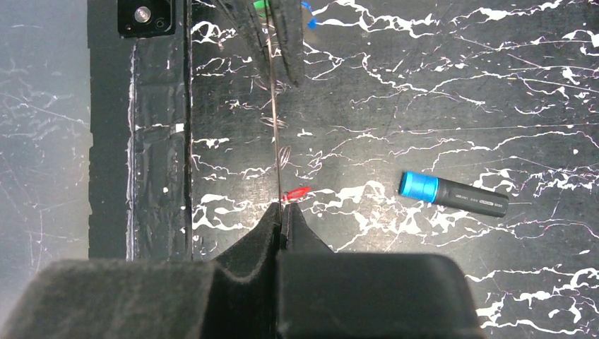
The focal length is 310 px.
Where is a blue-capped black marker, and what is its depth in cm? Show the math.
Pixel: (441, 192)
Edge pixels: (401, 182), (506, 208)
Span in pixels = √((506 - 401)² + (208 - 182)²) = 108 px
Actual span ≈ 10.6 cm
Distance from the camera = focal length · actual span / span in pixels = 310 · 10.6 / 108 = 30.4 cm
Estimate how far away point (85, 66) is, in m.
0.37
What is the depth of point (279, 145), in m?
0.34
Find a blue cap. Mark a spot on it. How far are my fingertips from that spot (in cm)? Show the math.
Where the fingertips would meet: at (283, 209), depth ≈ 14.9 cm
Blue cap: at (419, 186), depth ≈ 31.0 cm
Forward = object depth - fingertip depth = 31.0 - 14.9 = 16.1 cm
Right of the fingertips ≈ 12.9 cm
Down from the fingertips ≈ -0.3 cm
Distance = √(forward² + right² + down²) = √(16.1² + 12.9² + (-0.3)²) = 20.6 cm
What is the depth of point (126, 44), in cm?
37.0
